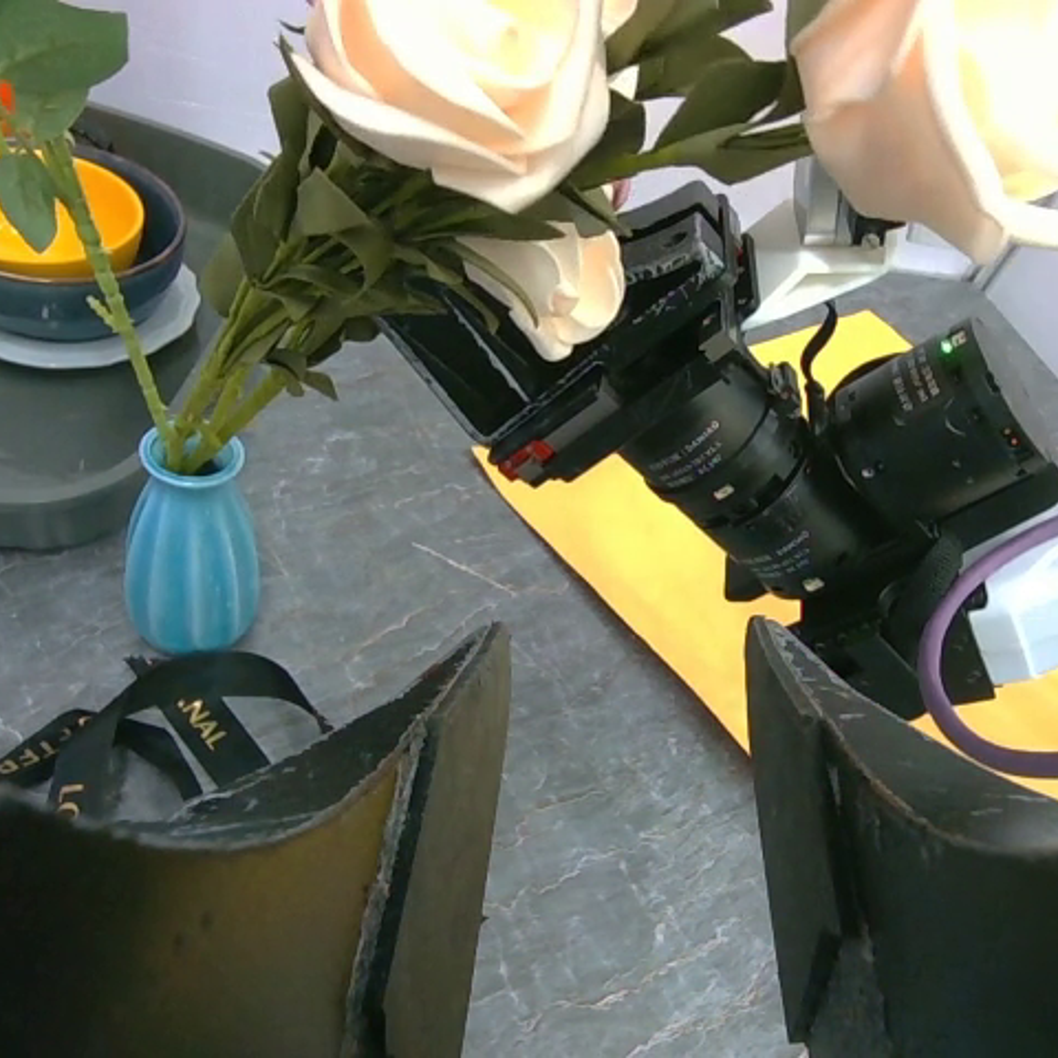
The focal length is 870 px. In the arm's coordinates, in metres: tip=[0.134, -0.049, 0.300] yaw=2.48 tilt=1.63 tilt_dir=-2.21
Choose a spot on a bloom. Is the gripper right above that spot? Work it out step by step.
Bloom: pixel (944, 104)
Going straight down, the gripper lands at: (397, 1041)
Gap right in the picture ≈ 0.043 m
Gap up in the picture ≈ 0.094 m
Picture right, in the arm's axes = (cos(yaw), sin(yaw)) = (cos(2.48), sin(2.48)) = (-0.789, 0.614)
Picture up, in the arm's axes = (-sin(yaw), cos(yaw)) = (-0.614, -0.789)
Move = gap right × picture right + gap up × picture up = 0.043 × (-0.789, 0.614) + 0.094 × (-0.614, -0.789) = (-0.092, -0.048) m
Goal = tip + move = (0.134, -0.049) + (-0.092, -0.048) = (0.042, -0.097) m
Distance to move = √((-0.092)² + (-0.048)²) = 0.104 m
Lined up (within 0.02 m)? 0.104 ≥ 0.02, so no
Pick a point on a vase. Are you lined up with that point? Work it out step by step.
Vase: pixel (190, 549)
Going straight down, the gripper lands at: (397, 1041)
Gap right in the picture ≈ -0.129 m
Gap up in the picture ≈ 0.157 m
Picture right, in the arm's axes = (cos(yaw), sin(yaw)) = (cos(2.48), sin(2.48)) = (-0.789, 0.614)
Picture up, in the arm's axes = (-sin(yaw), cos(yaw)) = (-0.614, -0.789)
Move = gap right × picture right + gap up × picture up = -0.129 × (-0.789, 0.614) + 0.157 × (-0.614, -0.789) = (0.005, -0.203) m
Goal = tip + move = (0.134, -0.049) + (0.005, -0.203) = (0.139, -0.252) m
Distance to move = √(0.005² + (-0.203)²) = 0.203 m
Lined up (within 0.02 m)? 0.203 ≥ 0.02, so no
